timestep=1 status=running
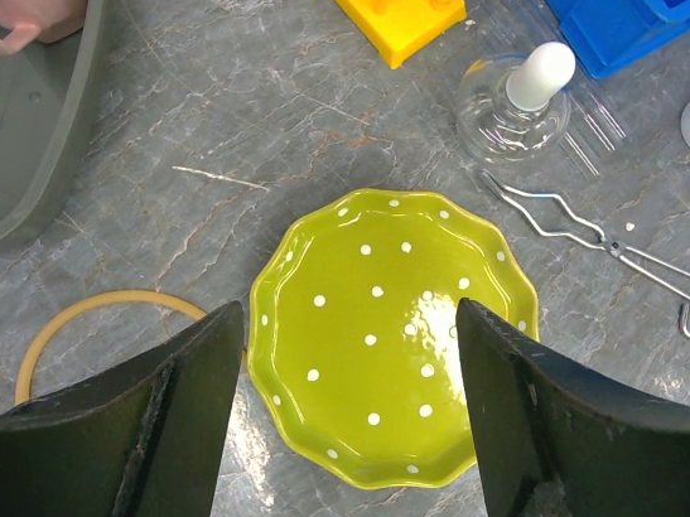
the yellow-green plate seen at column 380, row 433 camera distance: 12.7in
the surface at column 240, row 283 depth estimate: 13.4in
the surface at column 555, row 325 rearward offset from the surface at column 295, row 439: 1.9in
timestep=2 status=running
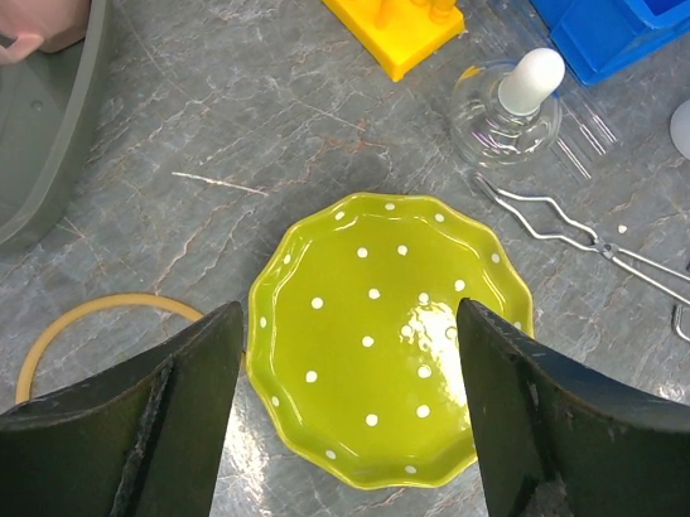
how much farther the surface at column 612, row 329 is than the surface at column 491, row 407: 9.8in
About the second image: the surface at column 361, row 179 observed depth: 14.5in
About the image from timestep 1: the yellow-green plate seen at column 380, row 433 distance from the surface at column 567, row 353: 5.8in
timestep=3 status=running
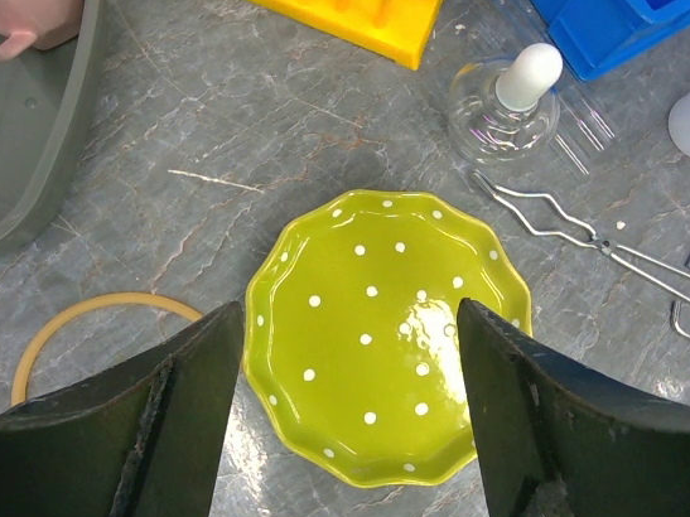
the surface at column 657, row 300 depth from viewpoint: 14.6in
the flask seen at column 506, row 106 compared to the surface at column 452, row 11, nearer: the flask seen at column 506, row 106
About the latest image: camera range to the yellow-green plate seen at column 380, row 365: 13.1in
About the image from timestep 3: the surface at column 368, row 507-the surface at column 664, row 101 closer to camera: the surface at column 368, row 507
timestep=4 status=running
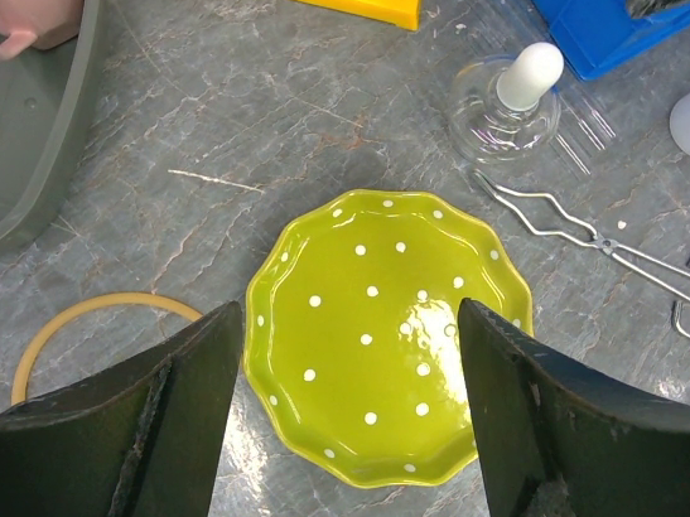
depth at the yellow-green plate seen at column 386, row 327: 13.3in
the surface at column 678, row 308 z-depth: 14.5in
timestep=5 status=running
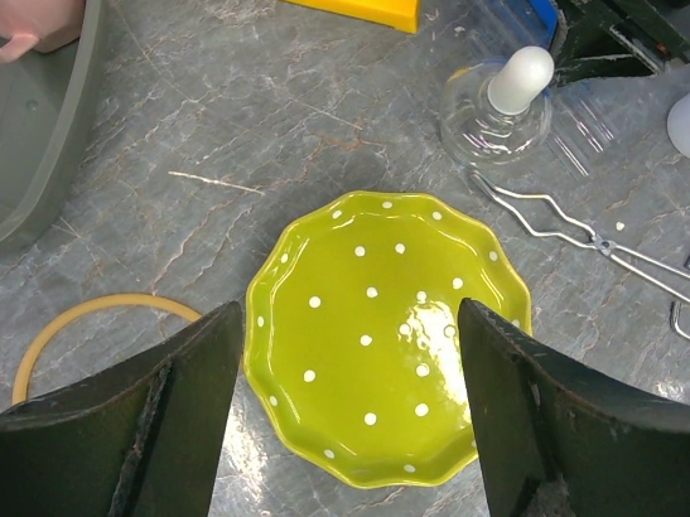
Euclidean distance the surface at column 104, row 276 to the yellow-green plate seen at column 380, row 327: 7.5in
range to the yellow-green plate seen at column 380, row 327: 13.3in
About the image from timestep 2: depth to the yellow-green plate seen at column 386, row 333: 13.3in
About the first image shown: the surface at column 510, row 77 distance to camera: 12.1in
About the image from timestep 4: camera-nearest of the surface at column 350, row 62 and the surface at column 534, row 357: the surface at column 534, row 357
